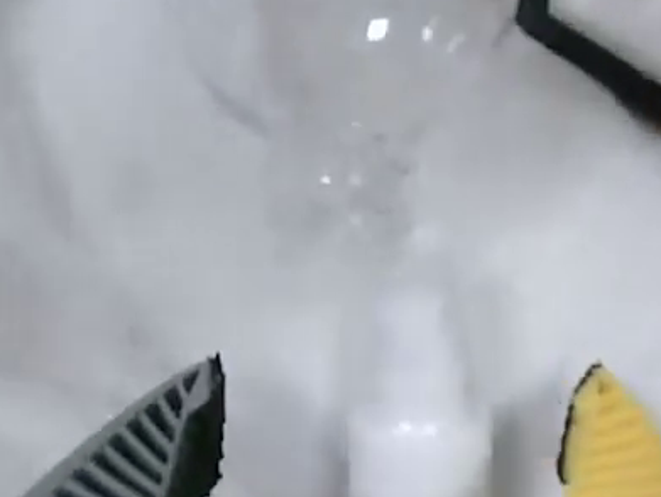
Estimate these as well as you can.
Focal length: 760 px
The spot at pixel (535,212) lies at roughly 12.1cm from the camera.
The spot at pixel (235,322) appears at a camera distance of 12.7cm.
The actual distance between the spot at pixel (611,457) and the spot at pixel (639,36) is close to 5.4cm.
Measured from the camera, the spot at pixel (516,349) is 12.5cm away.
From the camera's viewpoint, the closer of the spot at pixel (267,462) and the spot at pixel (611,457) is the spot at pixel (611,457).
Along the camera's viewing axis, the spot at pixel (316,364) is 12.8cm out.
